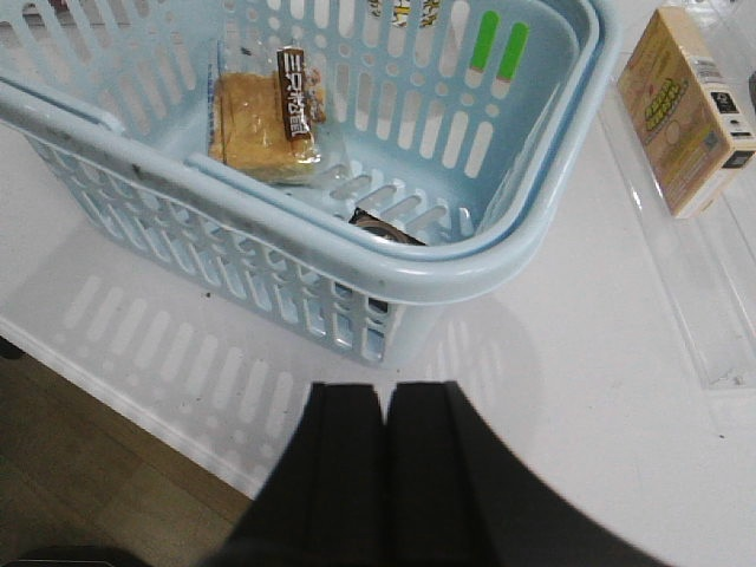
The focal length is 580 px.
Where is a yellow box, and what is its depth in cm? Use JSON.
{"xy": [684, 112], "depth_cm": 44.8}
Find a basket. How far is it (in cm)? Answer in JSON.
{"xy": [391, 265], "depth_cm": 21.3}
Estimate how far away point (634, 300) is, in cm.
43.6
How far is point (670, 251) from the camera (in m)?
0.46
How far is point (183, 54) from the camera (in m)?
0.44
